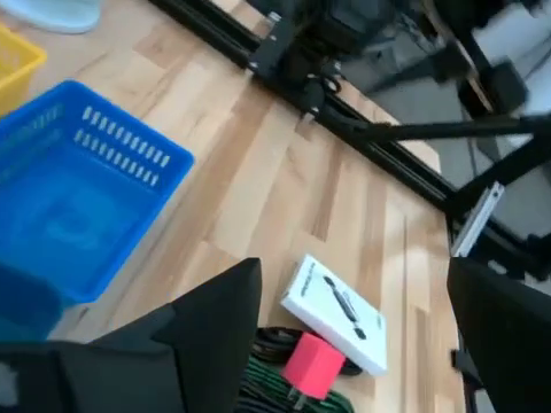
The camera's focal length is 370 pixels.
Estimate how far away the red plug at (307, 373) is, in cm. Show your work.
Real size ~ 4.0 cm
Edges: (287, 363), (331, 386)
Apparent size = sqrt((331 - 287)**2 + (386 - 363)**2) = 50 px
Distance from the camera = focal length * real size / apparent size = 370 * 4.0 / 50 = 29.6 cm
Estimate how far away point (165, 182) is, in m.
0.33
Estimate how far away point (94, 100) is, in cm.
29.6
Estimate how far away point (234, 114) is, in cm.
47.9
